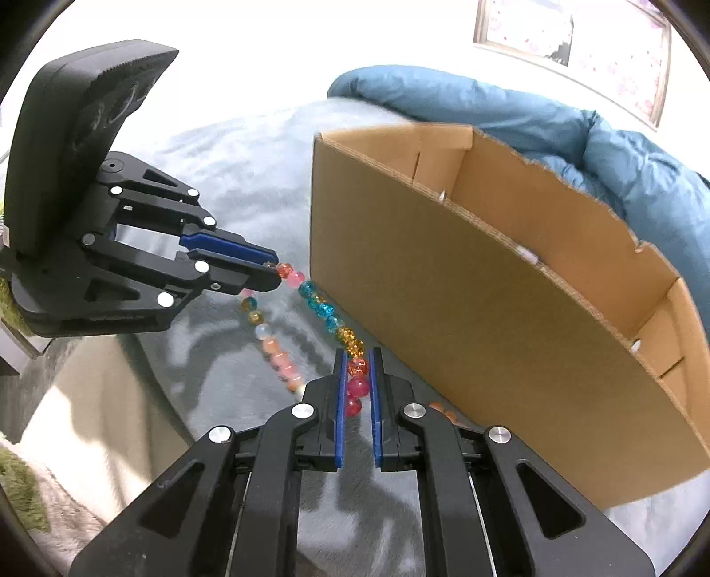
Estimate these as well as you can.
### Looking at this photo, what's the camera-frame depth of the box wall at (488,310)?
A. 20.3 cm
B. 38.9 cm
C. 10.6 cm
C.

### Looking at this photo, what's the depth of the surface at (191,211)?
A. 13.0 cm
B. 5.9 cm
A.

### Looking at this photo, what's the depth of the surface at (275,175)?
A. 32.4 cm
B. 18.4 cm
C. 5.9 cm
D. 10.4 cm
A.

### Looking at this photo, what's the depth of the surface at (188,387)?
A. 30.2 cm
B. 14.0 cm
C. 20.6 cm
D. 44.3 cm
B.

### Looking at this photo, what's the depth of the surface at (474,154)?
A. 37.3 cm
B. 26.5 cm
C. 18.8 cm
B.

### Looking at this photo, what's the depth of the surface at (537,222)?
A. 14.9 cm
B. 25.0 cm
B.

